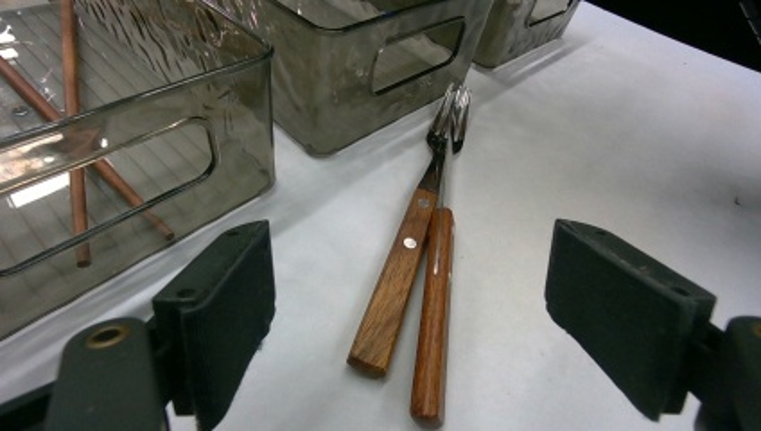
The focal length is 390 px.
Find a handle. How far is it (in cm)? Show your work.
Location: (374, 345)
Edge pixels: (378, 276), (409, 286)
Size in the image = √((409 − 378)² + (286 − 276)²) = 33 px
Actual size ≈ 1.4 cm
Depth = focal length × actual size / size in the image = 390 × 1.4 / 33 = 16.5 cm
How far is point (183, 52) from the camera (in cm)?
20.9
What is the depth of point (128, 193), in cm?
18.3
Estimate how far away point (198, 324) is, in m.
0.063
